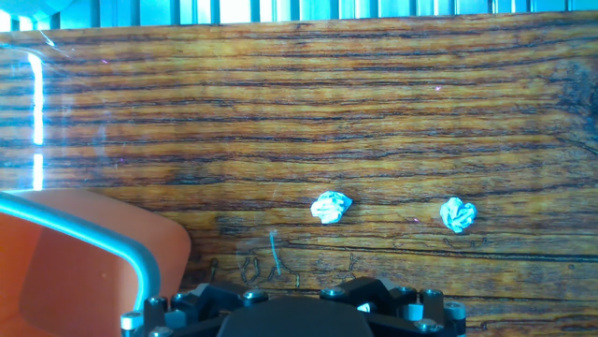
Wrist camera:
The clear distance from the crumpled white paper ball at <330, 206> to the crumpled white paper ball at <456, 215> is 89 mm.
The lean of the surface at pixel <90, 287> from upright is 90 degrees.
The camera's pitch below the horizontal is 89 degrees.
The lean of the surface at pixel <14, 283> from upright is 4 degrees.
